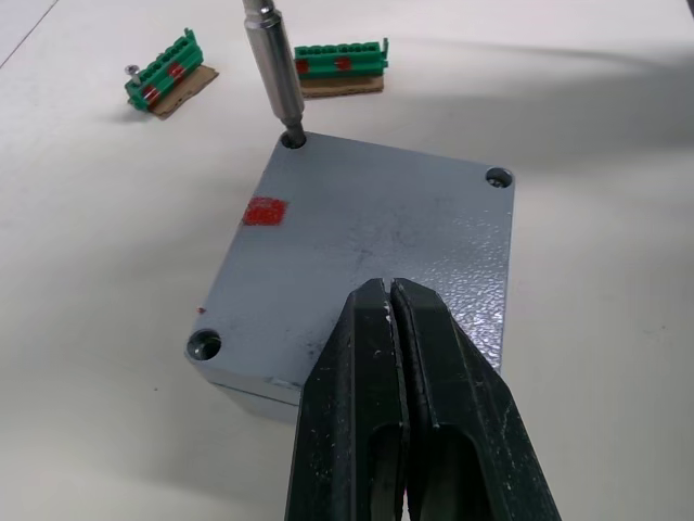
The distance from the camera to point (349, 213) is 117 millimetres.
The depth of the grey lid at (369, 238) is 112 millimetres.
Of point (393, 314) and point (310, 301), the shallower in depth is point (393, 314).
